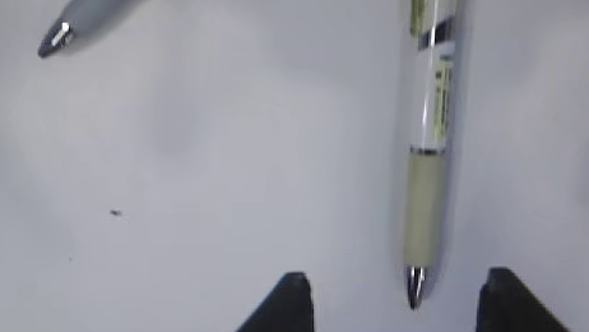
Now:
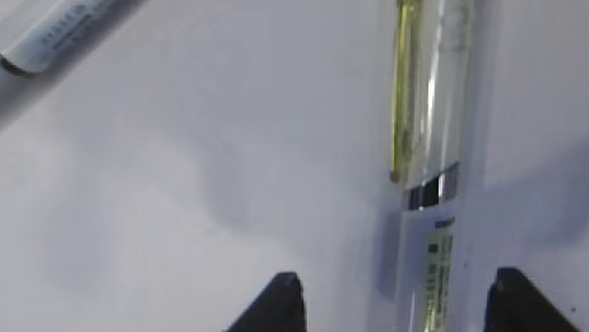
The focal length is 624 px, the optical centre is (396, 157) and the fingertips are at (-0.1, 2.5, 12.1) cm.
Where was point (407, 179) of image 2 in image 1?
[421, 29]
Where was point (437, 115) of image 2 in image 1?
out of view
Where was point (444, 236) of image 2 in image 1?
[446, 68]
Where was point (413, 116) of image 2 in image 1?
out of view
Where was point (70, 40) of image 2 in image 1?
out of view
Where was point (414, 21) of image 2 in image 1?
out of view
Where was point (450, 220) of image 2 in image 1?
[450, 56]
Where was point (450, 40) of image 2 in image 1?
out of view
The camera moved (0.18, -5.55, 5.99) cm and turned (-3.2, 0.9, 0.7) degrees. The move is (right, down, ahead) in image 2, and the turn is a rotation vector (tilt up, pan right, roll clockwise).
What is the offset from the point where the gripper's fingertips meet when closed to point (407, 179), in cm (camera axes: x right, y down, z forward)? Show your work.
Same point in image 1: (421, 29)
Lens distortion: small
Without the rotation = (421, 29) rotated by (3.2, -0.9, -0.7) degrees = (410, -8)
Shift in y = -8 − 179 = -187 px
Pixels from centre = -8 − 157 = -165 px
Depth = (focal length × move down − pixels from centre × move ahead) ÷ shift = (624 × (-5.55) − (-165) × 5.99) ÷ (-187) = (-3463.2 − (-988.35)) ÷ (-187) = -2474.85 ÷ (-187) = 13.2 cm
Right of the camera = (x − centre x) × depth ÷ focal length = (407 − 396) × 13.2 ÷ 624 = 0.2 cm
Down from the camera = (y − centre y) × depth ÷ focal length = (179 − 157) × 13.2 ÷ 624 = 0.5 cm
From the fingertips = (right, down, depth) − fingertips = (0.2, 0.5, 13.2) − (-0.1, 2.5, 12.1) = (0.3, -2.0, 1.1) cm
Between the fingers? no
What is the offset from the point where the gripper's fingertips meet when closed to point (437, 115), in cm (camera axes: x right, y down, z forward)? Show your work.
Same point in image 1: out of view, so can't triangulate
Depth ≈ 12.5 cm
Right of the camera = (x − centre x) × depth ÷ focal length = (437 − 396) × 12.5 ÷ 624 = 0.8 cm
Down from the camera = (y − centre y) × depth ÷ focal length = (115 − 157) × 12.5 ÷ 624 = -0.8 cm
From the fingertips = (right, down, depth) − fingertips = (0.8, -0.8, 12.5) − (-0.1, 2.5, 12.1) = (0.9, -3.3, 0.4) cm
Between the fingers? no
